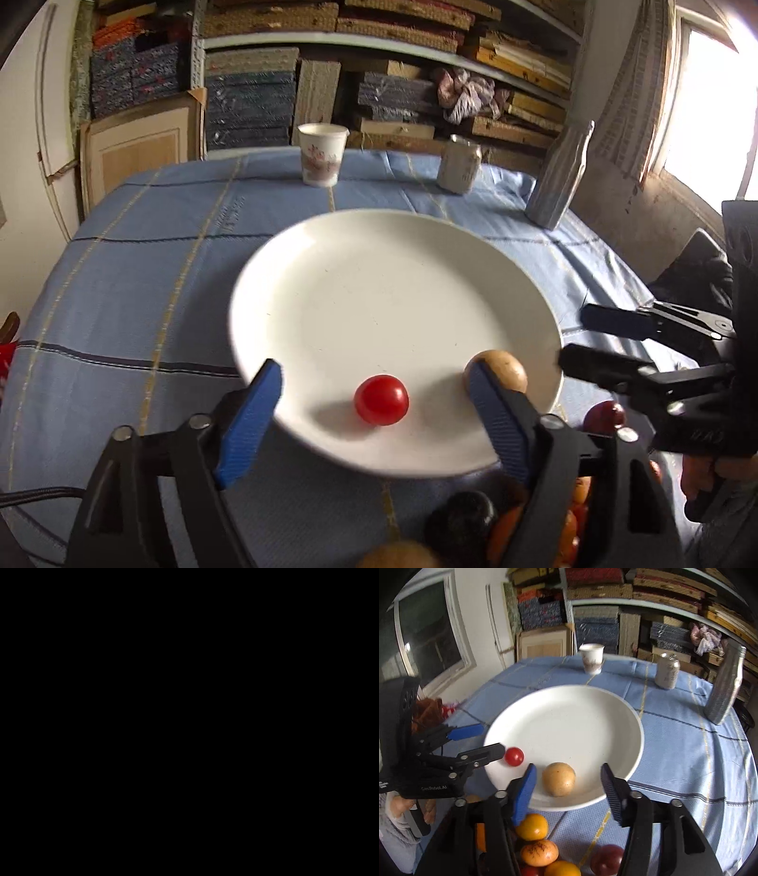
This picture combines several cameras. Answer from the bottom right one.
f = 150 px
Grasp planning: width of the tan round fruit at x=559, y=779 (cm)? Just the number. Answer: 4.0
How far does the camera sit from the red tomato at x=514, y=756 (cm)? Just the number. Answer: 19.9
